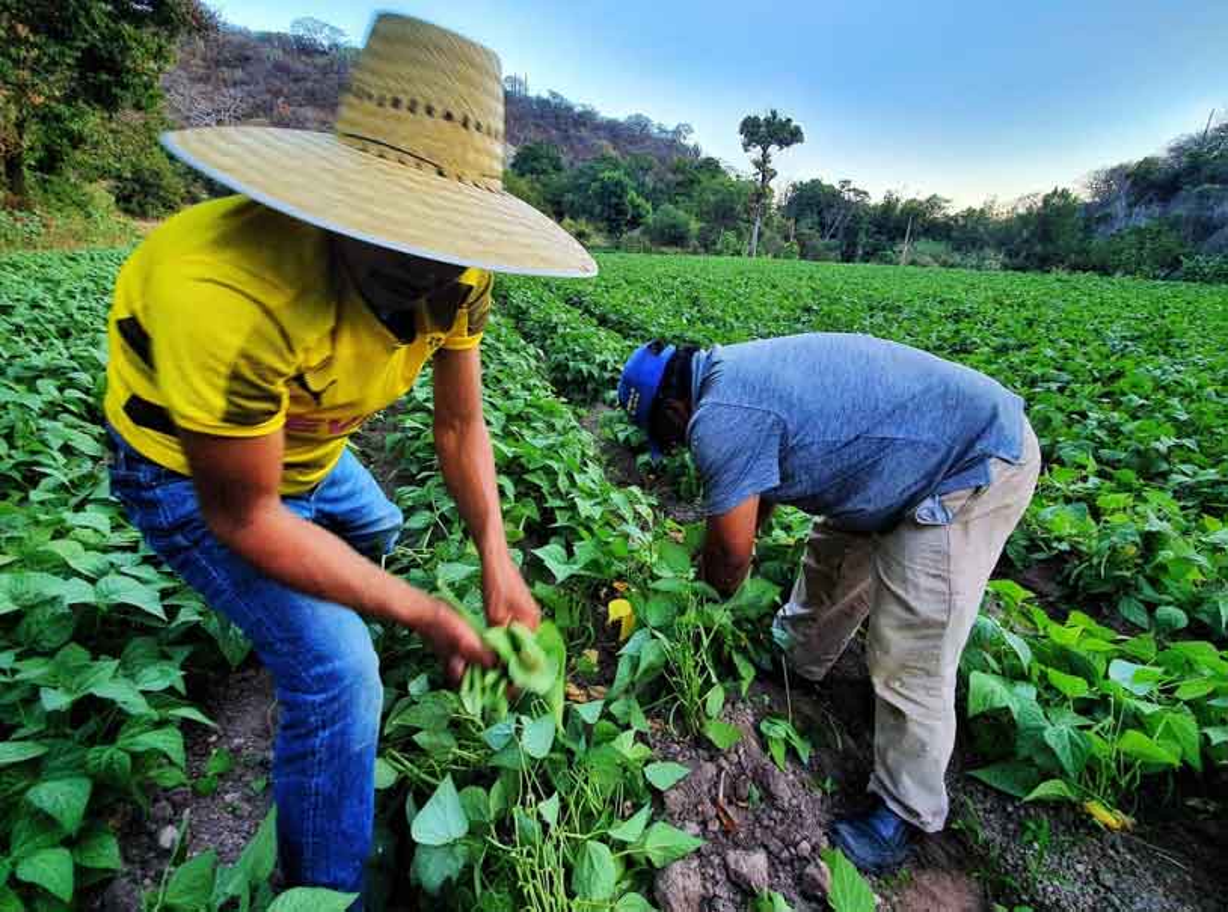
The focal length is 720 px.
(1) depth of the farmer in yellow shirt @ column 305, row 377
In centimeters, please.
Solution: 93.1
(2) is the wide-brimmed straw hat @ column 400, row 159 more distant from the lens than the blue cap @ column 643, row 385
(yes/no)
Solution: No
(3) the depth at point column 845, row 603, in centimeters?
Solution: 167.2
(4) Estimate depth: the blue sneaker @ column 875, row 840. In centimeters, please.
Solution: 140.4
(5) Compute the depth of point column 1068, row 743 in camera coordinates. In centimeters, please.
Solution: 138.2
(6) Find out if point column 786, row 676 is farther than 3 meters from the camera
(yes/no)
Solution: No
